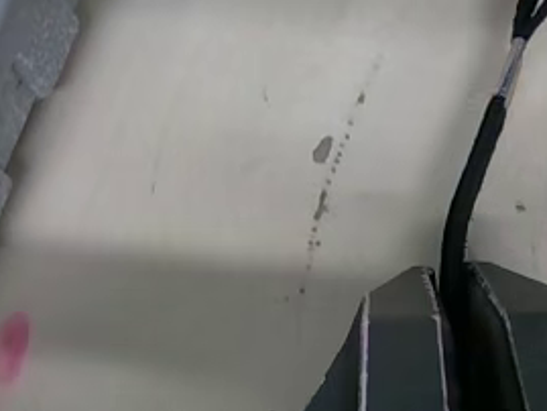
(1) Which has the lower depth value, point (442, 102) or point (545, 407)? Use a full sentence.
Solution: Between point (442, 102) and point (545, 407), the one closer to the camera is point (545, 407).
(2) Can you measure point (545, 407) to point (328, 318)? Use a full sentence.
Solution: distance from point (545, 407) to point (328, 318) is roughly 3.9 cm
(3) Taking depth into account, what's the distance between point (442, 102) and point (308, 11)? Use a full sentence.
Solution: As the crow flies, point (442, 102) to point (308, 11) is 2.5 cm.
(4) What's the distance to point (308, 11) from the camera position? Use a full sentence.
Solution: From where the picture was taken, point (308, 11) is about 11.8 cm away.
(5) What's the length of the vector from point (436, 350) to point (336, 397)? Use a full sentence.
Solution: The actual distance between point (436, 350) and point (336, 397) is close to 1.1 cm.
(6) At what distance from the camera does point (236, 405) appear? Use a full sentence.
Solution: Point (236, 405) sits 9.8 cm from the camera.
(7) Is point (328, 318) nearer the camera than point (436, 350) is? True or false?
Solution: False
